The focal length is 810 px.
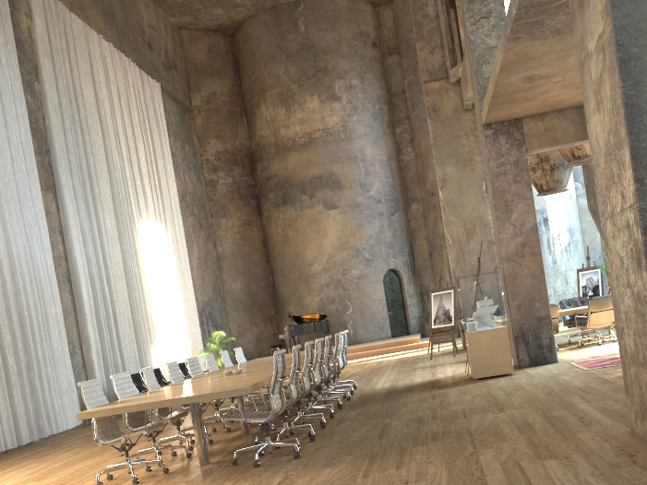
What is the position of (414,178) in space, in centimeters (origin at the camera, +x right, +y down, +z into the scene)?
(314, -216, 2854)

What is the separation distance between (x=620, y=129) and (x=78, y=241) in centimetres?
1272

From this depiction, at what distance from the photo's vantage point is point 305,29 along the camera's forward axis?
27.4 meters

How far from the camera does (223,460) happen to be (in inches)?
312

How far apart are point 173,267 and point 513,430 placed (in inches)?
627

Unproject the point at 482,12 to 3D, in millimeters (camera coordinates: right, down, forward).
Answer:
(2445, -3499, 13178)

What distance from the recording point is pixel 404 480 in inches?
221

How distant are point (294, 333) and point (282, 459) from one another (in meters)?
17.6

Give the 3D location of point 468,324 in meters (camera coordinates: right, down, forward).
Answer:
(4.36, 2.45, 24.34)

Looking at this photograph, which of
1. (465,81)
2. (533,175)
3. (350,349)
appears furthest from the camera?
(350,349)

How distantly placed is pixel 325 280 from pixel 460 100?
870 centimetres

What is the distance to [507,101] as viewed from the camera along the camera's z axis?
1179 centimetres

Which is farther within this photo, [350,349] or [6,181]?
[350,349]

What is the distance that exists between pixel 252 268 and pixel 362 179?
4821 millimetres

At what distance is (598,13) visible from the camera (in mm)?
5604

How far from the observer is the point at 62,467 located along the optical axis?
9464 mm

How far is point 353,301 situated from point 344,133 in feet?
17.9

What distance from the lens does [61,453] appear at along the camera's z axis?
1100 centimetres

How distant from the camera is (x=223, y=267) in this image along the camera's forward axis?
90.2 feet

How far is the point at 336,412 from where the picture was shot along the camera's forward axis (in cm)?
1060

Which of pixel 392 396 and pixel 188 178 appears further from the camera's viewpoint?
pixel 188 178

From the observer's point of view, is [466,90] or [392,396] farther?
[466,90]

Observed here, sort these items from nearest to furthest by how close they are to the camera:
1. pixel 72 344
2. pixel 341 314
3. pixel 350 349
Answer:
pixel 72 344 → pixel 350 349 → pixel 341 314
